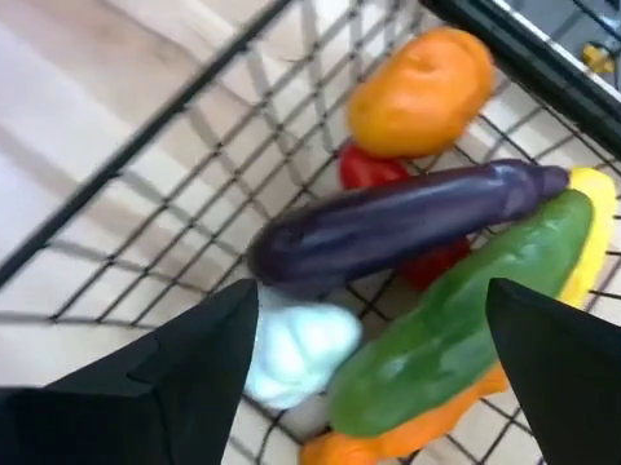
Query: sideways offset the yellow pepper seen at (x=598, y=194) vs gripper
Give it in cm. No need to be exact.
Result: It comes to 13 cm right.
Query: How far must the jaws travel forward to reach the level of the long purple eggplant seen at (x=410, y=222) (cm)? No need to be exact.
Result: Still 9 cm.
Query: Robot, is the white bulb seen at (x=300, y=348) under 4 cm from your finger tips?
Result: no
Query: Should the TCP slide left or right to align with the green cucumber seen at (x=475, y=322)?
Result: Pretty sure it's right.
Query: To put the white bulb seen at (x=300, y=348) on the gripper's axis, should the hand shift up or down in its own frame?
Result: In the gripper's own frame, the vertical direction toward the white bulb seen at (x=300, y=348) is down.
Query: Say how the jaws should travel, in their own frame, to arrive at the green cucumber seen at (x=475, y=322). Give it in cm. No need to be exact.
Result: The gripper should go 5 cm right, 5 cm down and 6 cm forward.
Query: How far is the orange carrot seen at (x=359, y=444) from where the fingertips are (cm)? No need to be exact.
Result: Something like 13 cm.
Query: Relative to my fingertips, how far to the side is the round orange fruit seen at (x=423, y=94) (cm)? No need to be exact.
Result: 3 cm right, roughly.
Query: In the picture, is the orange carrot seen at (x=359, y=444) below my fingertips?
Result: Yes.
